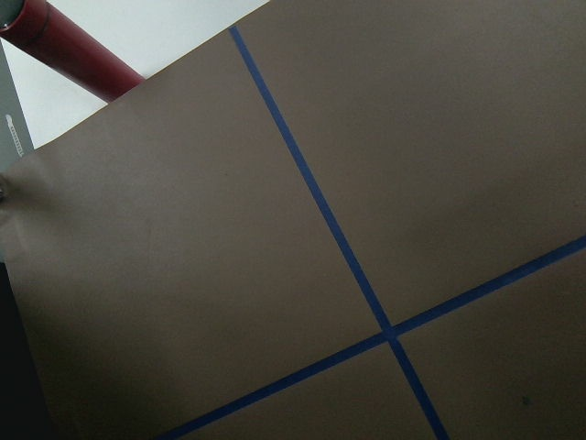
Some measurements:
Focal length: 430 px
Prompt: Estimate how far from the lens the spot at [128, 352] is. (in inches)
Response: 19.0 in.

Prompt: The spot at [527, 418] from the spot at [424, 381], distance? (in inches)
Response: 3.5 in.

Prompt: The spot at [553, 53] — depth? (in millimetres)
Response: 413 mm.

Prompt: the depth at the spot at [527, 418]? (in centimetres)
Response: 37.1 cm.

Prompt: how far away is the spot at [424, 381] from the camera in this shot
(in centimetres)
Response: 39.8 cm.

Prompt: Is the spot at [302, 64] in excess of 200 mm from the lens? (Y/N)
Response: Y.

